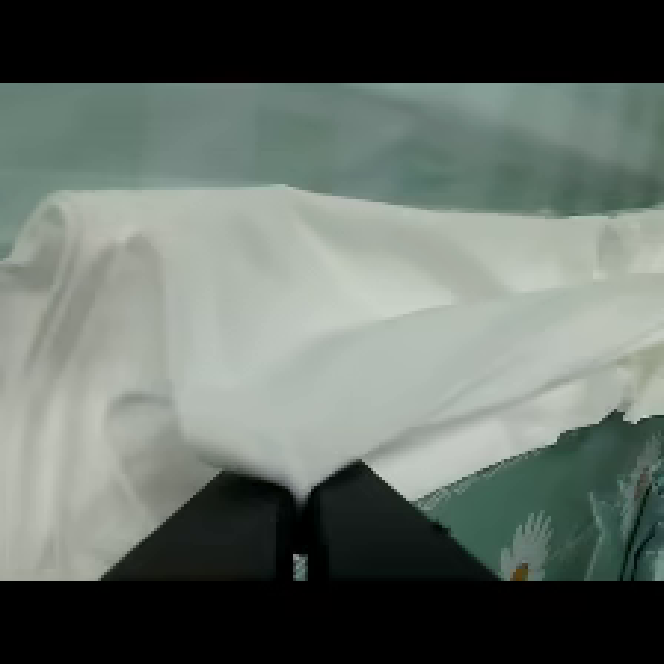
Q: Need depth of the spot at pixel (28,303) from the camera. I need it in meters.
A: 0.180
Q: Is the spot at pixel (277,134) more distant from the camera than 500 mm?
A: No
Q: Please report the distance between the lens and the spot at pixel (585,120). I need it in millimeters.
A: 405
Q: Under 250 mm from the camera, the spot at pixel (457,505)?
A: No
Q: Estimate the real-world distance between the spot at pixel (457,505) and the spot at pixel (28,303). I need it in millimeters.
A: 293
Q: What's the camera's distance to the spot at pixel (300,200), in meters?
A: 0.247
